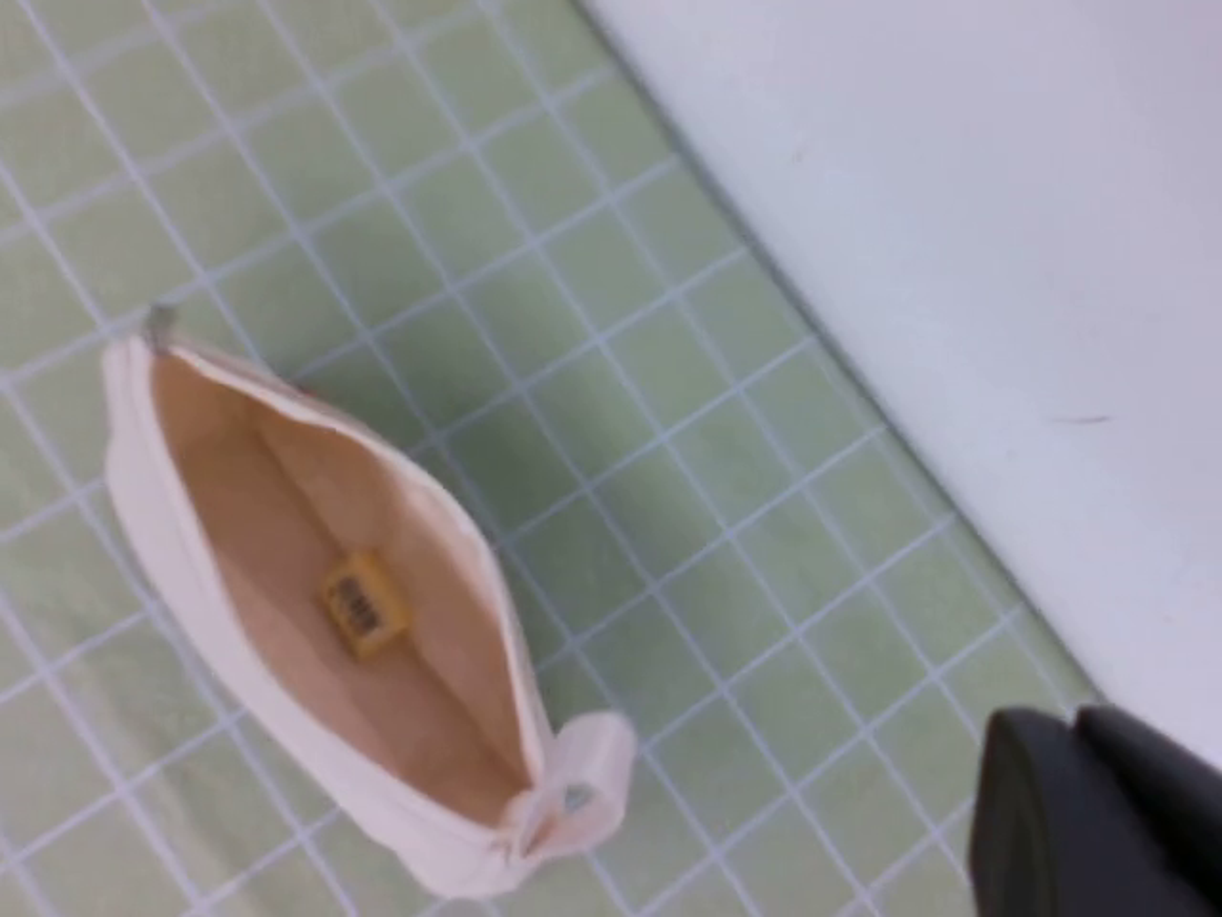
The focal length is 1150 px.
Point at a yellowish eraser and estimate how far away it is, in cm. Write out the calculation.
Pixel: (363, 600)
Opposite edges: (338, 563), (388, 642)
Apparent span = sqrt((388 - 338)^2 + (642 - 563)^2) = 93 px
Real span ≈ 3.5 cm
Depth = focal length * real span / apparent span = 1150 * 3.5 / 93 = 43.3 cm
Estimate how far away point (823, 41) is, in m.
0.41
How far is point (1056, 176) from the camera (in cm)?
36.0
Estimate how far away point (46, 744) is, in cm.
40.7
